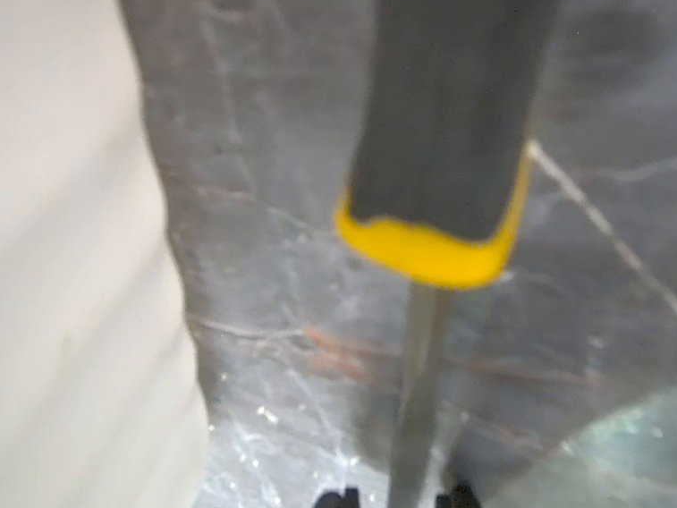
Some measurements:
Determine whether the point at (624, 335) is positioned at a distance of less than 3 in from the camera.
Yes
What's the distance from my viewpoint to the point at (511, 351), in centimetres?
Approximately 6.9 cm
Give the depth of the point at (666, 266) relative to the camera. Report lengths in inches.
Approximately 2.0 in
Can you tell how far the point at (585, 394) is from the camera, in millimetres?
Approximately 69 mm
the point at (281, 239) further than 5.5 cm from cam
Yes
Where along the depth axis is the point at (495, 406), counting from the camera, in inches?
Approximately 3.1 in
